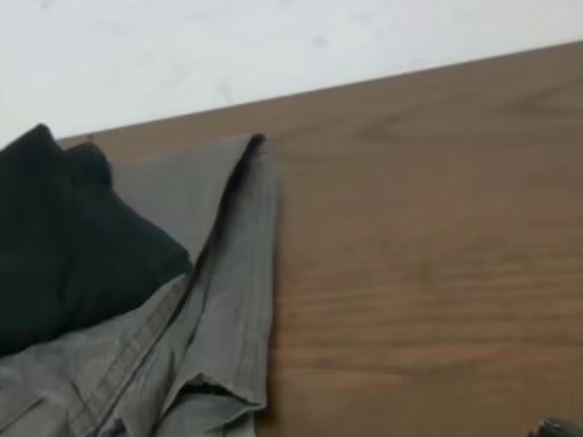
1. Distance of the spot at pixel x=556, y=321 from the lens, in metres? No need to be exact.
0.34
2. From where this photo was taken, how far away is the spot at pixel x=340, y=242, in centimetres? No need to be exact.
41
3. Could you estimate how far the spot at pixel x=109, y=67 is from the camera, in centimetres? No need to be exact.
58
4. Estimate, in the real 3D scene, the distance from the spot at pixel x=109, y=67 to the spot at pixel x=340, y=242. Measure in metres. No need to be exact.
0.29
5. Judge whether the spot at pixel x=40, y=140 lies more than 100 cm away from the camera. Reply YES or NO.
NO
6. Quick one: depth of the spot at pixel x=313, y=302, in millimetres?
371
